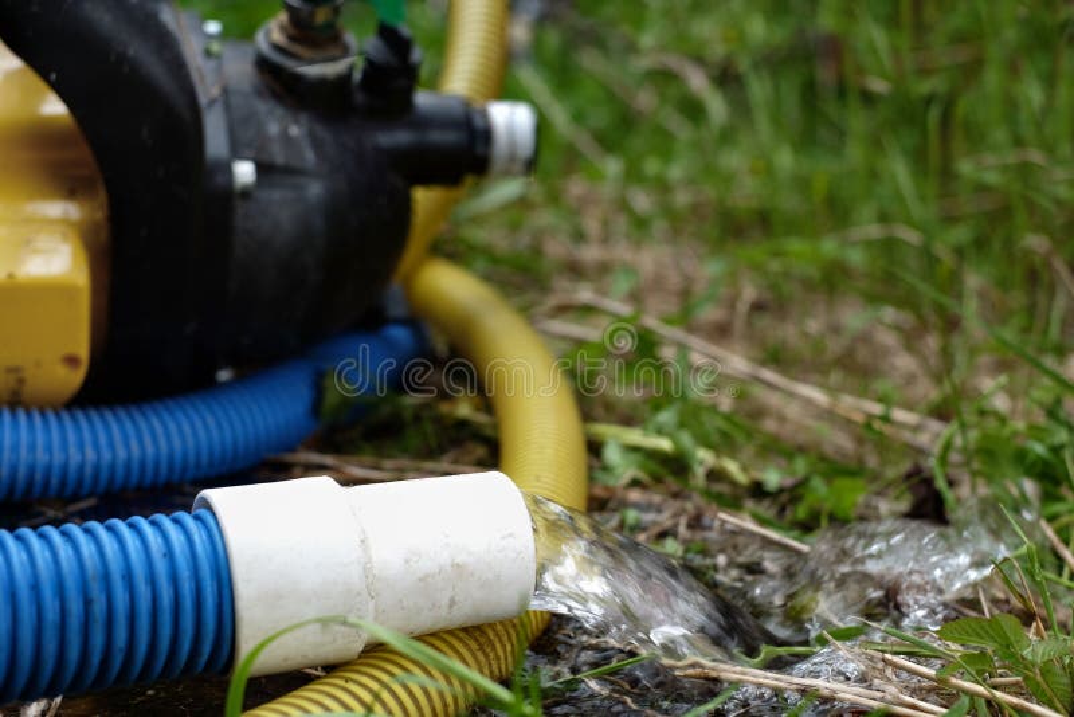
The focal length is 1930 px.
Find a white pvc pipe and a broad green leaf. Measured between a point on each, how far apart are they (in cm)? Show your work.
White pvc pipe: pixel (369, 559), depth ~ 64.5 cm
Broad green leaf: pixel (987, 633), depth ~ 67.0 cm
Difference across the image ~ 21.5 cm
Depth difference = 67.0 - 64.5 = 2.5 cm
Straight-line distance = sqrt(difference across the image**2 + depth difference**2) = sqrt(21.5**2 + 2.5**2) = 21.6 cm
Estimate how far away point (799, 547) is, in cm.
82.5
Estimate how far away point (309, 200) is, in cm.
86.2
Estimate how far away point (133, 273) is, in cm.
82.5
